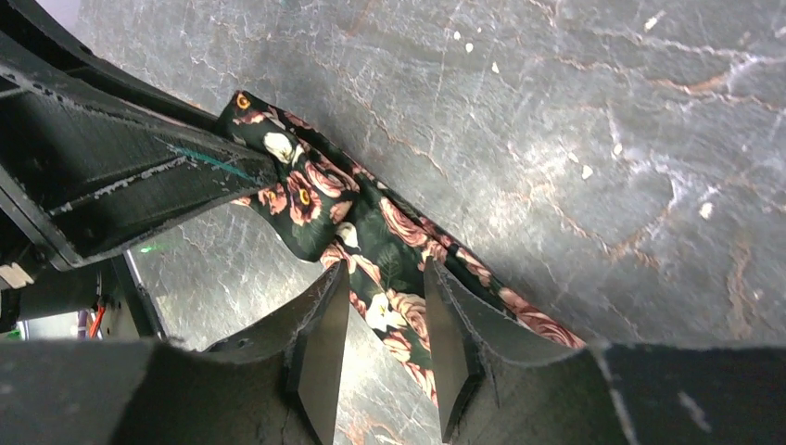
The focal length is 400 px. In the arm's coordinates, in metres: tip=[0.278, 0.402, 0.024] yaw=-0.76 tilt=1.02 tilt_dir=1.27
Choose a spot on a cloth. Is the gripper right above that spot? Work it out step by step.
Cloth: pixel (339, 217)
Going straight down, the gripper lands at: (402, 265)
Gap right in the image ≈ -0.024 m
Gap up in the image ≈ 0.019 m
Image right, in the arm's axes = (cos(yaw), sin(yaw)) = (cos(-0.76), sin(-0.76)) = (0.725, -0.689)
Image up, in the arm's axes = (-sin(yaw), cos(yaw)) = (0.689, 0.725)
Move = gap right × image right + gap up × image up = -0.024 × (0.725, -0.689) + 0.019 × (0.689, 0.725) = (-0.004, 0.030) m
Target = tip + move = (0.278, 0.402) + (-0.004, 0.030) = (0.274, 0.432) m
Distance to move = √((-0.004)² + 0.030²) = 0.030 m
Lined up (within 0.02 m)? 0.030 ≥ 0.02, so no
